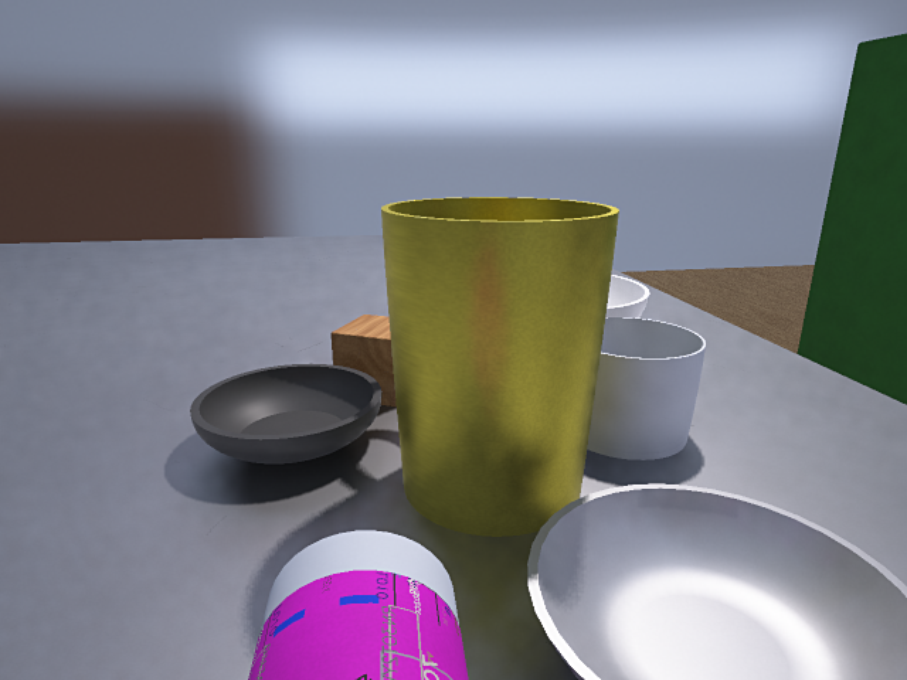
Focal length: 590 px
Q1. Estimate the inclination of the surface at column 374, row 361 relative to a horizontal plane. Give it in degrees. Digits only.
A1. 90

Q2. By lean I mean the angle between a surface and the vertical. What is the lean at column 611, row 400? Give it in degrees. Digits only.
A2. 2

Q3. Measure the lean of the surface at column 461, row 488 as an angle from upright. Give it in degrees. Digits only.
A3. 3

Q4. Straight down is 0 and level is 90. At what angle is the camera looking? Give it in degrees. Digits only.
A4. 72

